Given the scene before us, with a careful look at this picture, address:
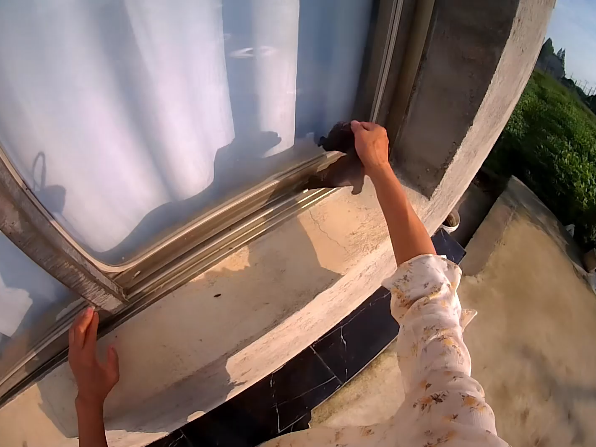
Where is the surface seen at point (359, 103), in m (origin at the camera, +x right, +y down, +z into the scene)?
(0.165, -0.330, 0.642)

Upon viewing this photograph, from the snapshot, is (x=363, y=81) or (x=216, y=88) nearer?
(x=216, y=88)

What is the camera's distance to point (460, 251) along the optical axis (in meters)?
1.551

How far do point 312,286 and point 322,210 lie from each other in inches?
6.31

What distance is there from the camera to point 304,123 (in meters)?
0.654

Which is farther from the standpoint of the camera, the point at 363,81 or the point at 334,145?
the point at 363,81

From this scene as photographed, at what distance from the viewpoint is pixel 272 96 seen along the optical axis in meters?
0.499

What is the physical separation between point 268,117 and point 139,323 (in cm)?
49.4

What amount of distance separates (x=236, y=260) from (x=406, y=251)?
29.3 centimetres

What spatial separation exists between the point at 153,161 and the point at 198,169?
4.17 inches

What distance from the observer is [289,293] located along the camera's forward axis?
44.1cm

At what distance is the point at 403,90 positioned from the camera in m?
0.482

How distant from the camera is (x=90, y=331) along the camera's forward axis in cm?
27.7

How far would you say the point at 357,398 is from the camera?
45.12 inches

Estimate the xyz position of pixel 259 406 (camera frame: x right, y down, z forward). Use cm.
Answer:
(-18.4, 84.7, 98.1)

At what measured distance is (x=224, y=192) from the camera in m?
0.663

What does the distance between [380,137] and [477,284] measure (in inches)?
67.16

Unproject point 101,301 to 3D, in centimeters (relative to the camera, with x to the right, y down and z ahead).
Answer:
(-31.5, 12.0, 31.2)

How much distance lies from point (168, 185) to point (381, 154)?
0.403 metres

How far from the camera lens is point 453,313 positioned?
282mm
